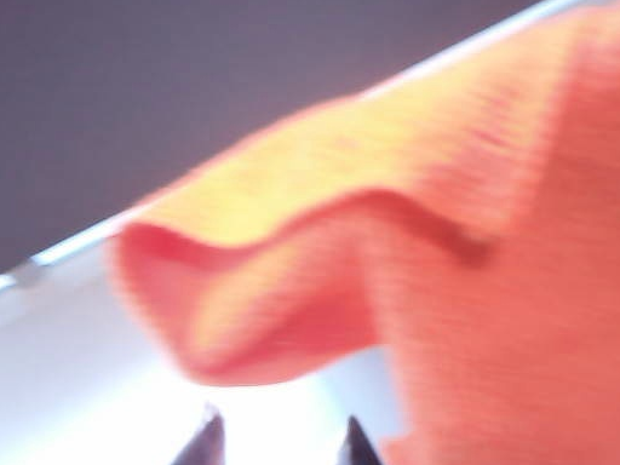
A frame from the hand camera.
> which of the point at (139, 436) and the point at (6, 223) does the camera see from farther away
That's the point at (6, 223).
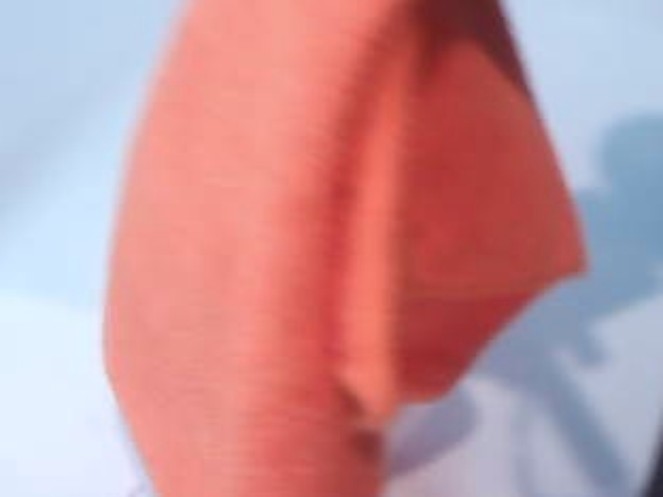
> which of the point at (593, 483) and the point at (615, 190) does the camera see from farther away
That's the point at (615, 190).
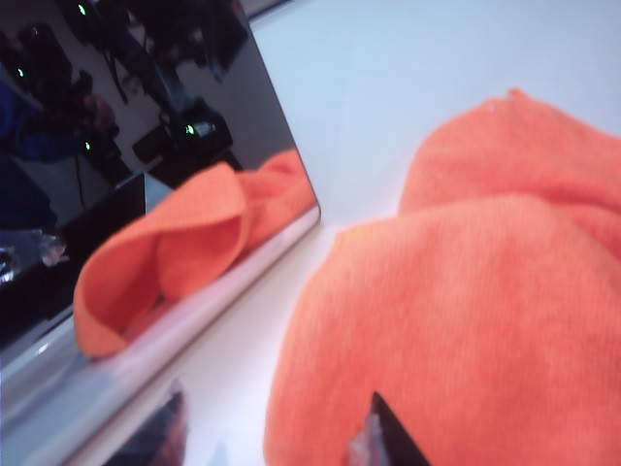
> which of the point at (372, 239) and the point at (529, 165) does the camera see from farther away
That's the point at (529, 165).
